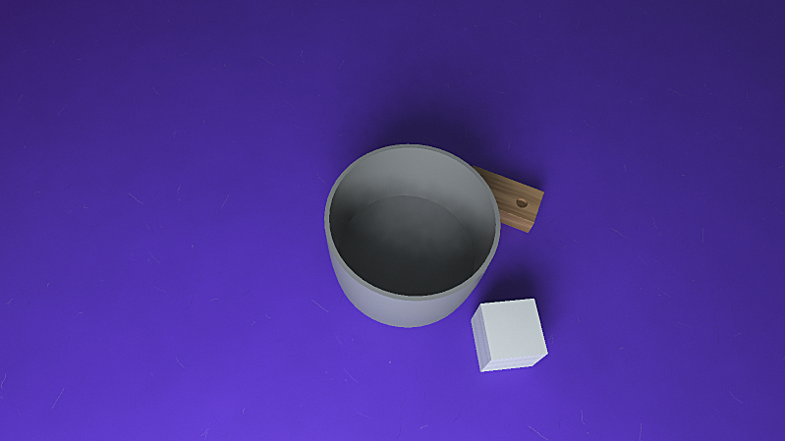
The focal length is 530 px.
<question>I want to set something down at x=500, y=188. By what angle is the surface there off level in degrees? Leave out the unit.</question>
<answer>0</answer>
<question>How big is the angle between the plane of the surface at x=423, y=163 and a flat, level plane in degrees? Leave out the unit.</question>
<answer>89</answer>
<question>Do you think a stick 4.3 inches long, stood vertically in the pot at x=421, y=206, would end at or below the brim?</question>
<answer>no</answer>
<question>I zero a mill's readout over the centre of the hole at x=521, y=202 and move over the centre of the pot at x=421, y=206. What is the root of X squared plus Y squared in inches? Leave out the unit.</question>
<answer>3.9</answer>
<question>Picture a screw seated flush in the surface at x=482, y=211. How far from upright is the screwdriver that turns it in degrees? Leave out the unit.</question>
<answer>89</answer>
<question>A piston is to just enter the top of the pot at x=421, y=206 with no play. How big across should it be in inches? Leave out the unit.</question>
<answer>4.3</answer>
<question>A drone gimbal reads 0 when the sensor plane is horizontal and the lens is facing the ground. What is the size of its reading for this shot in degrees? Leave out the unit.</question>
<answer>27</answer>
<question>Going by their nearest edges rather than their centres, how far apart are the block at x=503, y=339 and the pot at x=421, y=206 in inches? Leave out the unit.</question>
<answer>0.4</answer>
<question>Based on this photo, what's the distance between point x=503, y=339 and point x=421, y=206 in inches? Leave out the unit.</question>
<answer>5.0</answer>
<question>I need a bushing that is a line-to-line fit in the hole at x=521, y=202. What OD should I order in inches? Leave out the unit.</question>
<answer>0.4</answer>
